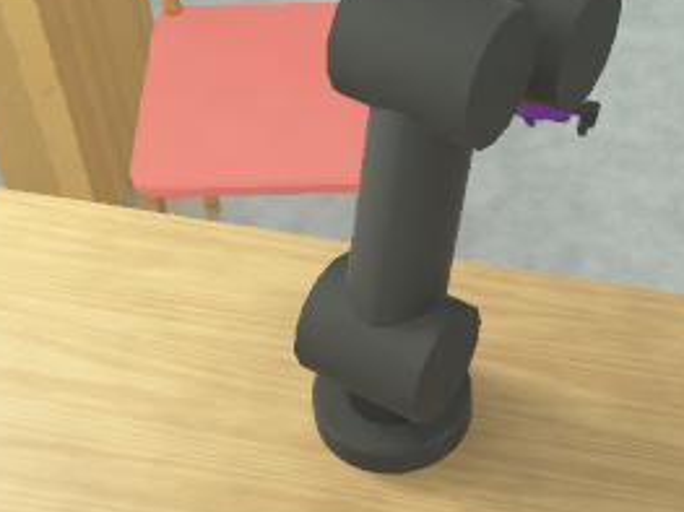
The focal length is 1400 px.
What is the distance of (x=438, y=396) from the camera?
44.05 inches

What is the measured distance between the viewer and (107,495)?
1171 millimetres

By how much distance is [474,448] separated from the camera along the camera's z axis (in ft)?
3.858

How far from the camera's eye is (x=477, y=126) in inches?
38.23

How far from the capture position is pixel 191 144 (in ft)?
6.975

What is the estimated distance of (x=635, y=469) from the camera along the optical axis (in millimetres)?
1150
